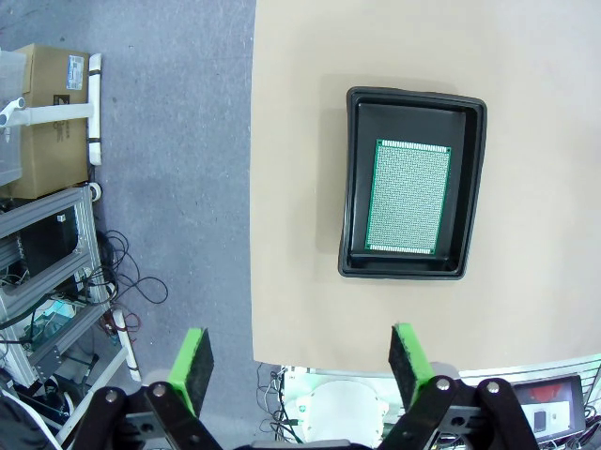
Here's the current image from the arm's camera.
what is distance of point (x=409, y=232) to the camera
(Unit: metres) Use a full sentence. The estimated depth of point (x=409, y=232) from the camera is 0.357 metres.
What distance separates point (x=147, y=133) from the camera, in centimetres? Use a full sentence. From the lens, point (x=147, y=133) is about 123.2 centimetres away.
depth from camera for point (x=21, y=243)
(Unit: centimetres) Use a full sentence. From the viewpoint of this photo, point (x=21, y=243) is 123.9 centimetres away.
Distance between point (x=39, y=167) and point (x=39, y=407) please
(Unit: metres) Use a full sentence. The estimated distance from point (x=39, y=407) to point (x=39, y=167) is 1.209 metres.
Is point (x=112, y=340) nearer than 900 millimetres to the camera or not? no
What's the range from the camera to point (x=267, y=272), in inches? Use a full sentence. The range from the camera to point (x=267, y=272) is 15.4 inches.
